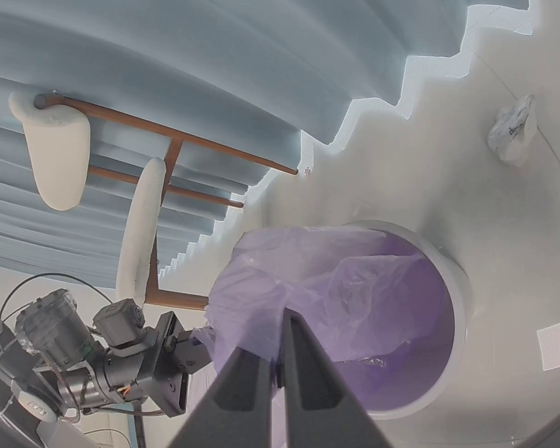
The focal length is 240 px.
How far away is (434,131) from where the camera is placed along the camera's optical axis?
0.416 meters

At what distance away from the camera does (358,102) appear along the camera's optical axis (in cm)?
57.8

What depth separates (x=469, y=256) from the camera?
0.348m

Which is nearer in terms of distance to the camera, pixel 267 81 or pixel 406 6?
pixel 406 6

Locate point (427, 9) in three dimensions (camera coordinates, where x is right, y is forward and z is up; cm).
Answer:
(26.0, 26.5, 36.6)

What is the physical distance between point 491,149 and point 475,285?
0.239 m

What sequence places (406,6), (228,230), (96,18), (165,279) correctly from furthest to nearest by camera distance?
(165,279) → (228,230) → (406,6) → (96,18)

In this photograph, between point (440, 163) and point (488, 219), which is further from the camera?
point (440, 163)

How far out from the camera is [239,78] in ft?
1.389

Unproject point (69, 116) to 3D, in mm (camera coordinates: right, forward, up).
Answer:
(-426, 342, 202)

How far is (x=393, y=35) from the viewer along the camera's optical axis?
386 mm

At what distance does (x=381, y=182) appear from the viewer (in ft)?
1.684

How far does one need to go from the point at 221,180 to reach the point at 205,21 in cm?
56.0

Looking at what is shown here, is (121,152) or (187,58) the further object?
(121,152)

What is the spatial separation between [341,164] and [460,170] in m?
0.307

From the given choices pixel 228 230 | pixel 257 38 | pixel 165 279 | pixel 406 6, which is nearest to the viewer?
pixel 406 6

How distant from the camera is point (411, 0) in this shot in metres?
0.262

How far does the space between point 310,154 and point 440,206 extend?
0.428 m

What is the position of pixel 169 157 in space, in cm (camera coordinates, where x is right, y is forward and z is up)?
(-27.6, 53.5, 15.9)

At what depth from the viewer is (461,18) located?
292 mm

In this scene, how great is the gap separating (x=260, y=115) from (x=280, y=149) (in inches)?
4.69

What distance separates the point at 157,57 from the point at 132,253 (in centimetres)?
35.5

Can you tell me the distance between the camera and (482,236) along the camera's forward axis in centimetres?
33.2
